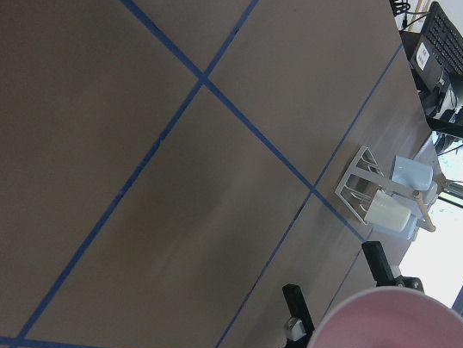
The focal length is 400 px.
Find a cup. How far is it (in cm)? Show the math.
Position in the image: (411, 173)
Opposite edges: (392, 168), (431, 180)
Size in pixels = sqrt((431 - 392)^2 + (180 - 168)^2) = 41 px
Real size: about 8.9 cm
Depth = focal length * real size / size in pixels = 400 * 8.9 / 41 = 86.8 cm
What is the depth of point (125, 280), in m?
0.57
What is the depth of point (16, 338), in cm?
47.5
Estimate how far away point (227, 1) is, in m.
0.53
